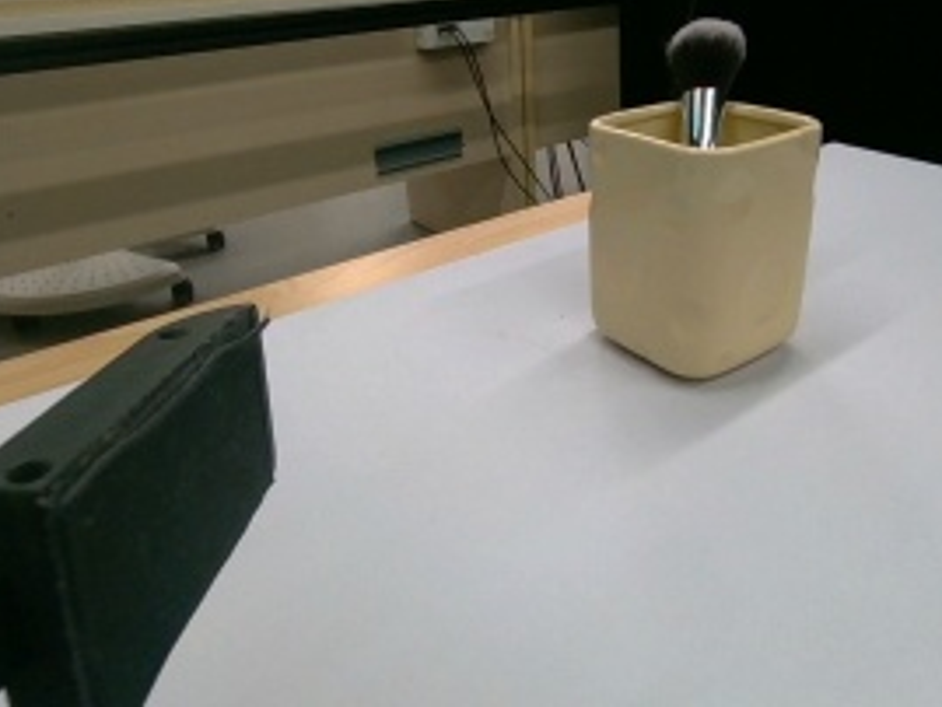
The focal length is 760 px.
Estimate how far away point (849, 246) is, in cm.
48.3
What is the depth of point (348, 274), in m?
0.52
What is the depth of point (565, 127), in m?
1.84
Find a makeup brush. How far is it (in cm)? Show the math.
Position in the image: (705, 47)
Edge pixels: (683, 120), (716, 20)
Span in the image = sqrt((716 - 683)**2 + (120 - 20)**2) = 105 px
Physical span ~ 4.9 cm
Depth = focal length * physical span / span in the image = 760 * 4.9 / 105 = 35.5 cm
